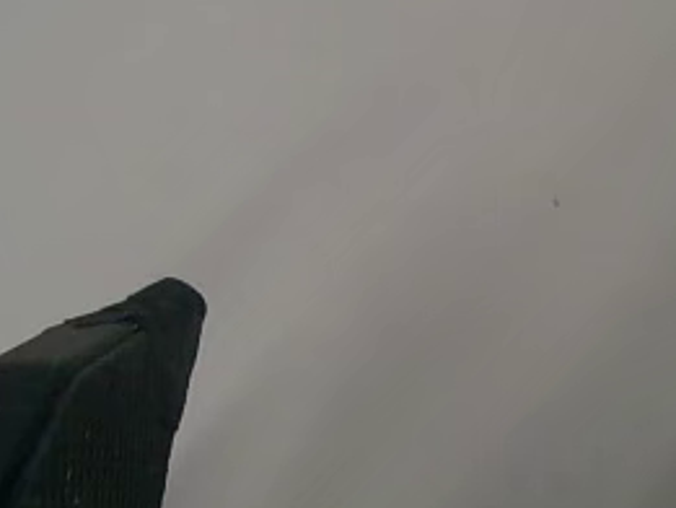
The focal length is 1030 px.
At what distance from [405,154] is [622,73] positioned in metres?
0.043

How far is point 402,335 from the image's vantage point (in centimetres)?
16.7

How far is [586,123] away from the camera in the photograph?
0.181 m

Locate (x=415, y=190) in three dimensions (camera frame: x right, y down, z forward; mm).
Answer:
(14, -11, 180)

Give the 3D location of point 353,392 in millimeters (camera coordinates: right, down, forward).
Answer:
(3, 22, 163)

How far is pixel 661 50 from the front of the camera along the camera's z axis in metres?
0.186

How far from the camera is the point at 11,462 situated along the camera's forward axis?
0.069 m

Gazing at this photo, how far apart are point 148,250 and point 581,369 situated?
0.251ft

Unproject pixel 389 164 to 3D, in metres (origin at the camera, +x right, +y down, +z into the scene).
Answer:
(0.010, -0.016, 0.183)

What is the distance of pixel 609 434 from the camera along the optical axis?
153mm

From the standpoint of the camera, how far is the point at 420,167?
0.597 ft

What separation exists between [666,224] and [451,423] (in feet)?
0.165

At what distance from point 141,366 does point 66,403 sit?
0.015 m

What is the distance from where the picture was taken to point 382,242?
176mm

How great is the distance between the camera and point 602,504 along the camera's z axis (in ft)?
0.487

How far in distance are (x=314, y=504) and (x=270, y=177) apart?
0.061 m

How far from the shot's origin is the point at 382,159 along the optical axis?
0.184 meters
